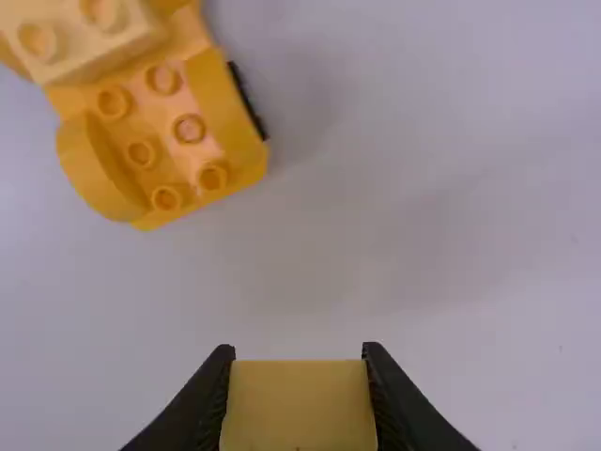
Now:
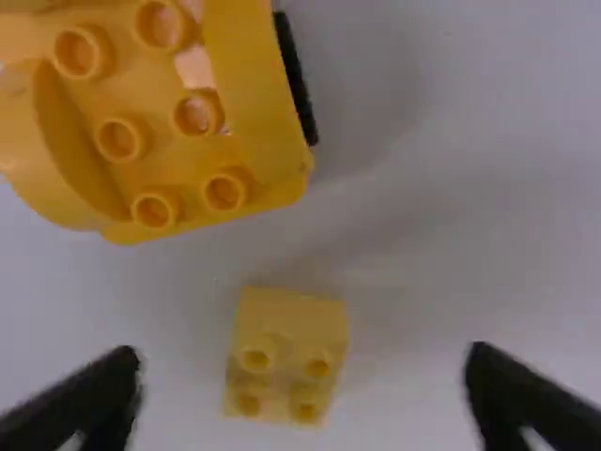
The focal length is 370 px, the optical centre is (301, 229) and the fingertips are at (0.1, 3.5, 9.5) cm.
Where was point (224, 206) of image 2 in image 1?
[213, 187]
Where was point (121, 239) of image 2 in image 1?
[146, 224]
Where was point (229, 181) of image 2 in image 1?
[214, 171]
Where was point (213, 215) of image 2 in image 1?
[207, 195]
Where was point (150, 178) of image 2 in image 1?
[162, 176]
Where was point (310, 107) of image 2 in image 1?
[261, 116]
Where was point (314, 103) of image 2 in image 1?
[263, 115]
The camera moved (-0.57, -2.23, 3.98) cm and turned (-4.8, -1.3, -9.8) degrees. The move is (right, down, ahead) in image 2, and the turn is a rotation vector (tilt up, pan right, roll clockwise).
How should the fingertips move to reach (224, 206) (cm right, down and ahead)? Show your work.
In image 1: (213, 187)
Lens distortion: small
Corrected for the turn = (213, 187) rotated by (4.8, 1.3, 9.8) degrees = (232, 142)
Shift in y = 142 − 206 = -64 px
Pixels from centre = 142 − 229 = -87 px
Depth = (focal length × move down − pixels from centre × move ahead) ÷ shift = (370 × (-2.23) − (-87) × 3.98) ÷ (-64) = (-825.1 − (-346.26)) ÷ (-64) = -478.84 ÷ (-64) = 7.5 cm
Right of the camera = (x − centre x) × depth ÷ focal length = (224 − 301) × 7.5 ÷ 370 = -1.6 cm
Down from the camera = (y − centre y) × depth ÷ focal length = (206 − 229) × 7.5 ÷ 370 = -0.5 cm
Offset = (right, down, depth) − fingertips = (-1.6, -0.5, 7.5) − (0.1, 3.5, 9.5) = (-1.7, -4.0, -2.0) cm
Between the fingers? no
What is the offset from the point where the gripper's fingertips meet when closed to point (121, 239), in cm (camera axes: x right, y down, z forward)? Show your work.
In image 1: (146, 224)
Lens distortion: small
Corrected for the turn = (146, 224) rotated by (4.8, 1.3, 9.8) degrees = (160, 168)
Shift in y = 168 − 239 = -71 px
Pixels from centre = 168 − 229 = -61 px
Depth = (focal length × move down − pixels from centre × move ahead) ÷ shift = (370 × (-2.23) − (-61) × 3.98) ÷ (-71) = (-825.1 − (-242.78)) ÷ (-71) = -582.32 ÷ (-71) = 8.2 cm
Right of the camera = (x − centre x) × depth ÷ focal length = (121 − 301) × 8.2 ÷ 370 = -4.0 cm
Down from the camera = (y − centre y) × depth ÷ focal length = (239 − 229) × 8.2 ÷ 370 = 0.2 cm
Offset = (right, down, depth) − fingertips = (-4.0, 0.2, 8.2) − (0.1, 3.5, 9.5) = (-4.1, -3.3, -1.3) cm
Between the fingers? no
